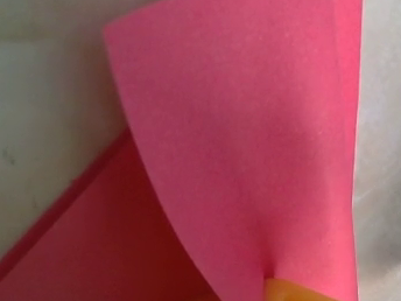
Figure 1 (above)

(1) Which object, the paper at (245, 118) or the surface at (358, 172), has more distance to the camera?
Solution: the surface at (358, 172)
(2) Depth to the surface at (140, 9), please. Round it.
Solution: 0.05 m
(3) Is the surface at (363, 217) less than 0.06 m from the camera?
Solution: no
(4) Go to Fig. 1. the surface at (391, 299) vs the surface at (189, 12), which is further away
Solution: the surface at (391, 299)
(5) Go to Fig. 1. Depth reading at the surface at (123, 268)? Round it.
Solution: 0.07 m
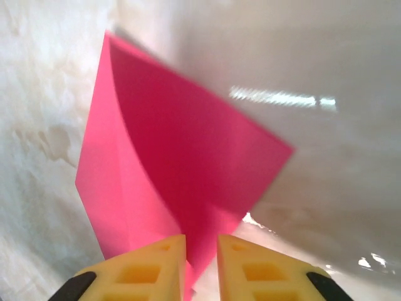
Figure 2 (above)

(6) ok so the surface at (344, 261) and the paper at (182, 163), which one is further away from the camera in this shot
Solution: the paper at (182, 163)
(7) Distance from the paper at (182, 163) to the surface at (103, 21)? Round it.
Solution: 0.08 m
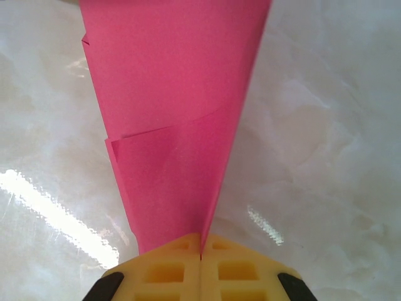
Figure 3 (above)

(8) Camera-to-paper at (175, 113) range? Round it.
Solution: 0.10 m
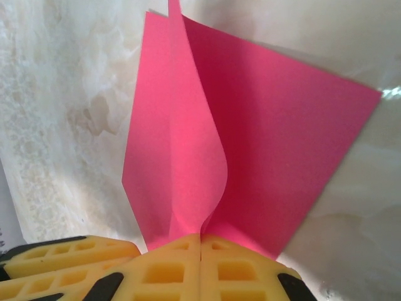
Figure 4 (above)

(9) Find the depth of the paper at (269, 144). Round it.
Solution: 0.08 m
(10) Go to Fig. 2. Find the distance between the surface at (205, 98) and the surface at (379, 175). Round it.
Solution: 0.06 m
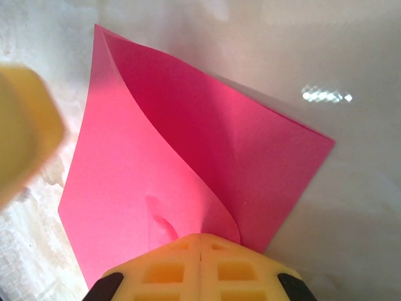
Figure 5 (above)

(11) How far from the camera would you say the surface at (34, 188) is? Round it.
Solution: 0.18 m
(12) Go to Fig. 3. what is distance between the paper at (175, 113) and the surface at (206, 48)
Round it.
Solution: 0.03 m
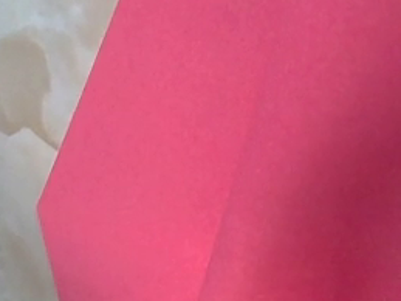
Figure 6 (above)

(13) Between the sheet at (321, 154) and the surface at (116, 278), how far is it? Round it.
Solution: 0.07 m
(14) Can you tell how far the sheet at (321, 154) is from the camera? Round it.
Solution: 0.09 m
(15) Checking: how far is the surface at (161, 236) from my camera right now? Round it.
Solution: 0.13 m
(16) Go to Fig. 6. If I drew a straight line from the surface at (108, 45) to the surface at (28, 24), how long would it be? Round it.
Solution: 0.03 m
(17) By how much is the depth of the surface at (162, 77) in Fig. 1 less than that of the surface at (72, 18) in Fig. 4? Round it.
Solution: 0.11 m
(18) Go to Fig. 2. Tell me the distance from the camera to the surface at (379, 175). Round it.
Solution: 0.08 m
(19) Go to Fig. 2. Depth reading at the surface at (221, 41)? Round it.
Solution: 0.09 m
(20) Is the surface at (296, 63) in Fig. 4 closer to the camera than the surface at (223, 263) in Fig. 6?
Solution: yes
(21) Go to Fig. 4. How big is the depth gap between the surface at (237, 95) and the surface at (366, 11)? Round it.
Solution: 0.03 m
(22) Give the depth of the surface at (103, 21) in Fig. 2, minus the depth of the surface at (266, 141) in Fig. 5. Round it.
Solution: 0.05 m
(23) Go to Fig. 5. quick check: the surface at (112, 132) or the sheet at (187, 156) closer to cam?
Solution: the sheet at (187, 156)
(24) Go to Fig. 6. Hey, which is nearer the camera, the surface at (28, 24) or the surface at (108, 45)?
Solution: the surface at (108, 45)
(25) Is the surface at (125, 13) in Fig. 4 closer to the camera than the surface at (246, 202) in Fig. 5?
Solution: no
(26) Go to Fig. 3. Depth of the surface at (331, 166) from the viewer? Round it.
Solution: 0.11 m
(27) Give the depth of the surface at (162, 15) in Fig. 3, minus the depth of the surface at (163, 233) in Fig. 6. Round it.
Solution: -0.03 m
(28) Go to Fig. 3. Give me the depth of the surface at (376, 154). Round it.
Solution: 0.11 m
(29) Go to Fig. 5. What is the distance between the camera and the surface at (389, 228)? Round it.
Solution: 0.06 m
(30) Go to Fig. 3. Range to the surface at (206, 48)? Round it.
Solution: 0.10 m
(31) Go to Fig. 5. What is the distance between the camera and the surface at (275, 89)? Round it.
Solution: 0.06 m
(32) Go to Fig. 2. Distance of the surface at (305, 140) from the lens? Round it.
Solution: 0.08 m
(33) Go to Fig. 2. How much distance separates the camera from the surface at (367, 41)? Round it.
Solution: 0.07 m
